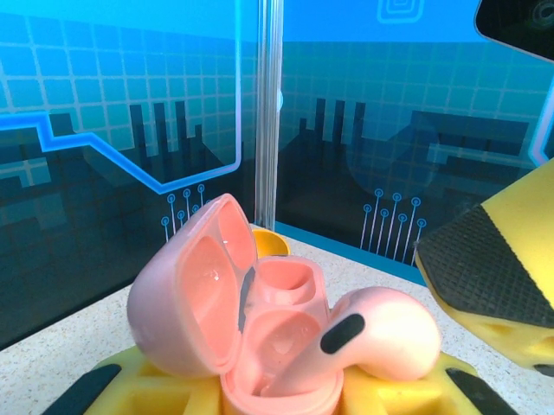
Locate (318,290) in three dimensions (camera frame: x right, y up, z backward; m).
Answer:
(0.010, -0.021, -0.082)

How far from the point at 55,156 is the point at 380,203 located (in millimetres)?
560

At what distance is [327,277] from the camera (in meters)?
0.62

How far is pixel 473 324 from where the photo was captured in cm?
6.4

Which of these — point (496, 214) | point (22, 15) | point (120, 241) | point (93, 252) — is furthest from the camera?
point (120, 241)

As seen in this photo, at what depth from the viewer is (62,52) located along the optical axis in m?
0.42

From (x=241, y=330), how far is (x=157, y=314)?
0.84 inches

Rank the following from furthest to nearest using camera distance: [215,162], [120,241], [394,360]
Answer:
1. [215,162]
2. [120,241]
3. [394,360]

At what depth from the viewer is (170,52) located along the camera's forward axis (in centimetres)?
54.4

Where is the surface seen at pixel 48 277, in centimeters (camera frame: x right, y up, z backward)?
(-32.3, -10.0, -47.1)

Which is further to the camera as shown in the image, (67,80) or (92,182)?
(92,182)

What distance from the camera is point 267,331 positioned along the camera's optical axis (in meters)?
0.07

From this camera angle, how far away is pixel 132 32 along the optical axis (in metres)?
0.48

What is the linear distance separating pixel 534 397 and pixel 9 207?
0.68 meters

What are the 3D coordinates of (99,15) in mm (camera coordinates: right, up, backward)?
(-236, 255, -445)

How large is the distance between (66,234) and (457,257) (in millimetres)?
533

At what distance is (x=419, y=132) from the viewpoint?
0.60m

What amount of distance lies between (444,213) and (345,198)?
0.645ft

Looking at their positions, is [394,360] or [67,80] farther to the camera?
[67,80]

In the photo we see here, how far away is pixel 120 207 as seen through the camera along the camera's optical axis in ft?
1.77

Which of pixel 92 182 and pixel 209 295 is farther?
pixel 92 182

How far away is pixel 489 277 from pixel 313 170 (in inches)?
27.32

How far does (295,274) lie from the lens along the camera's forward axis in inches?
3.87
